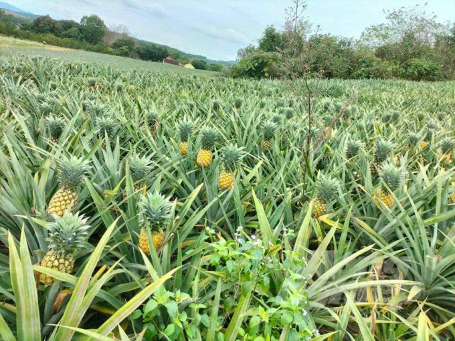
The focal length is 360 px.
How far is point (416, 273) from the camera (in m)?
1.680
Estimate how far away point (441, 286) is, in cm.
166.6
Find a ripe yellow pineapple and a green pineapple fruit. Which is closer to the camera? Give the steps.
Ripe yellow pineapple: at (63, 244), depth ≈ 155.9 cm
Green pineapple fruit: at (229, 165), depth ≈ 182.4 cm
Compare the depths: 155.9 < 182.4
Closer: ripe yellow pineapple
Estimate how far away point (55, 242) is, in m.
1.561
